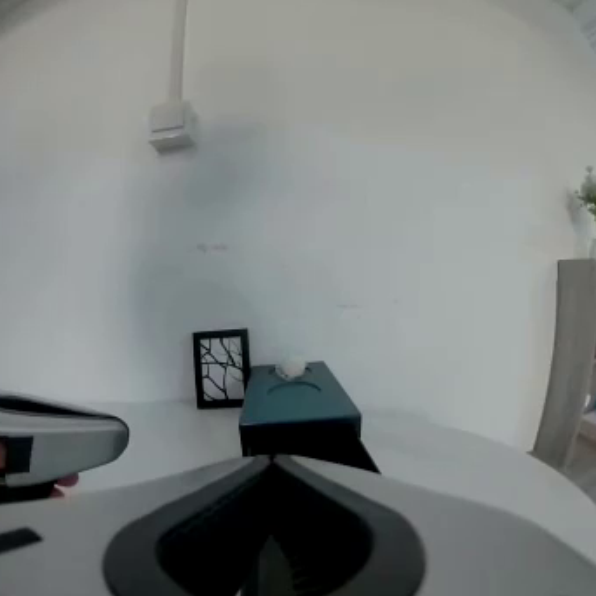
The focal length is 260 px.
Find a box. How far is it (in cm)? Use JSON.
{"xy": [298, 405], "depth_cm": 34.3}
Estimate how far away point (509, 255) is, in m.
0.51
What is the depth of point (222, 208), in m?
0.49
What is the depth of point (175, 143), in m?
0.46
